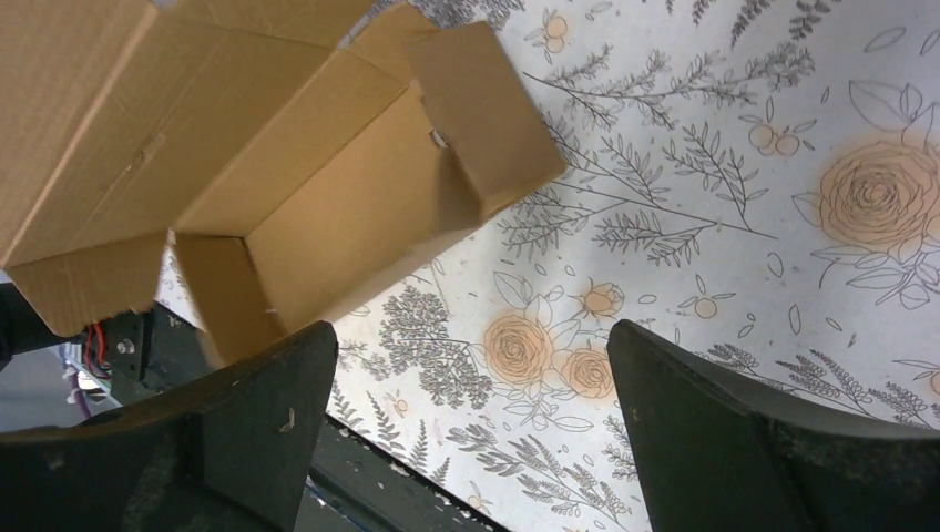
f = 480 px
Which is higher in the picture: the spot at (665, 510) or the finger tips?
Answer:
The finger tips.
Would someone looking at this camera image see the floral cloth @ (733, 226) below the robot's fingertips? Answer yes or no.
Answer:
No.
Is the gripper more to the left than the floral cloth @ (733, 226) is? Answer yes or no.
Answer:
yes
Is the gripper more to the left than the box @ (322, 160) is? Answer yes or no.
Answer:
no
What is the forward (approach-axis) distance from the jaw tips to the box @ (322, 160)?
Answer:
Approximately 0.155 m.
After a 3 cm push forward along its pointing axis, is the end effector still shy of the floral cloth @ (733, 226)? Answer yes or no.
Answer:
yes
